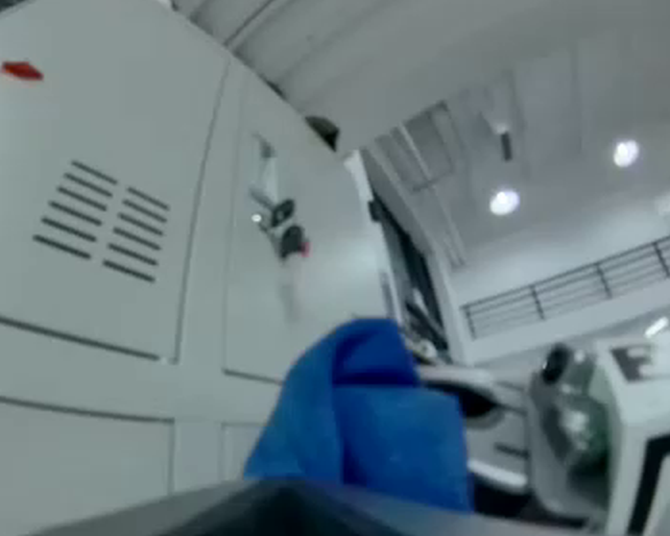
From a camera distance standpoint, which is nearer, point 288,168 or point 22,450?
point 22,450

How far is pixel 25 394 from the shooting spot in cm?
6.5

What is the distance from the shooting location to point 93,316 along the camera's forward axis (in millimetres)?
105

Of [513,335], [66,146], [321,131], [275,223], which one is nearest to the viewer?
[66,146]

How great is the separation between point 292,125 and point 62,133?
0.356 metres

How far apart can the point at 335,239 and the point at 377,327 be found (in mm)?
261

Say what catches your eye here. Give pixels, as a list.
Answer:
- blue cloth [361, 415]

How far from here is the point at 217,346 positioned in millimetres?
160

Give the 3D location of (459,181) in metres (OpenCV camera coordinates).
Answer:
(2.035, -1.440, 4.775)

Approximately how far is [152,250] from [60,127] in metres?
0.099

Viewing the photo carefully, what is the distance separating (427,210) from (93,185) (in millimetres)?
5212

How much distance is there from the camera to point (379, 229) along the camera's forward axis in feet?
7.858

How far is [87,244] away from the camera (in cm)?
11.6

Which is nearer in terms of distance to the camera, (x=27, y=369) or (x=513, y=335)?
(x=27, y=369)

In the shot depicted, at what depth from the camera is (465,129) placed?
4.137 m

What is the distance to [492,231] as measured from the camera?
560.7cm

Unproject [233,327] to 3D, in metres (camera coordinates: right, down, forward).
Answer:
(-0.066, 0.038, 0.177)

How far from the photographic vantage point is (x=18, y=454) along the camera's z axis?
0.171 ft
